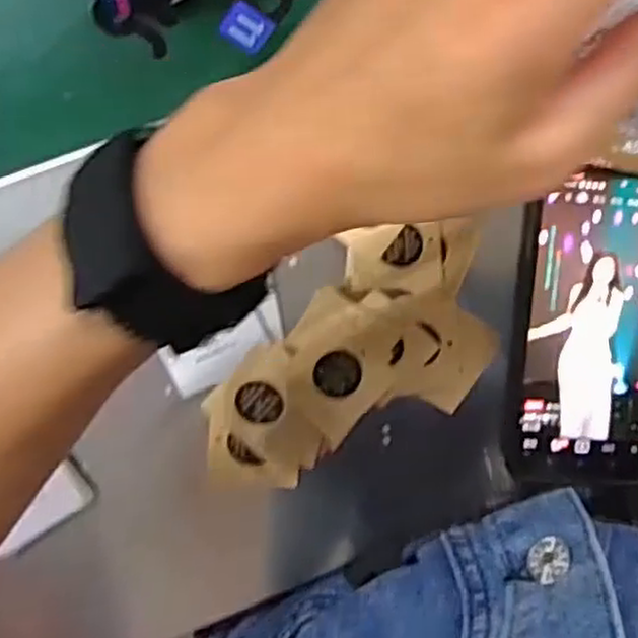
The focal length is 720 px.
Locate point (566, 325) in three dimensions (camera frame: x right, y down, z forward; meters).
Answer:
(0.122, 0.003, 0.347)

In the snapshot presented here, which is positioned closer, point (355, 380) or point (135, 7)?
point (135, 7)

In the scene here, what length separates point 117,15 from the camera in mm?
298

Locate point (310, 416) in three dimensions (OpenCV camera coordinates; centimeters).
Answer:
(-0.1, 4.4, 36.9)

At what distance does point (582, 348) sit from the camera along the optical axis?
34.9 cm

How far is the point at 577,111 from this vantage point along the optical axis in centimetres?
15.0

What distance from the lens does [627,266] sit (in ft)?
1.102

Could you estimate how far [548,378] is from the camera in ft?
1.164

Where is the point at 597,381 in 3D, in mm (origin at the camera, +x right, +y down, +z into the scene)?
(139, 31, 354)

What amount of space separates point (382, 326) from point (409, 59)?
224 mm

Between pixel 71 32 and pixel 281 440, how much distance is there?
0.223m

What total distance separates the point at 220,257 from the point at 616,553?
0.209m

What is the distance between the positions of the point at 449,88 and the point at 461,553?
209 millimetres

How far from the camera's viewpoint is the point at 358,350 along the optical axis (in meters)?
0.361

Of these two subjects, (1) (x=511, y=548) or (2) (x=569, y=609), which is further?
(1) (x=511, y=548)

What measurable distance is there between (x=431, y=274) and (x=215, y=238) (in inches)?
7.71

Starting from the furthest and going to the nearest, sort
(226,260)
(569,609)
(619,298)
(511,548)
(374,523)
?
(374,523) > (619,298) > (511,548) > (569,609) > (226,260)

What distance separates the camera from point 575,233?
1.093ft

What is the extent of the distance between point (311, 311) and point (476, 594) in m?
0.142

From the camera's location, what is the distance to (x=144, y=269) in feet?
0.592

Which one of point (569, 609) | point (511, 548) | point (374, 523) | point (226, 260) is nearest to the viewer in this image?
point (226, 260)

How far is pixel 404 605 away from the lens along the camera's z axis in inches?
11.27
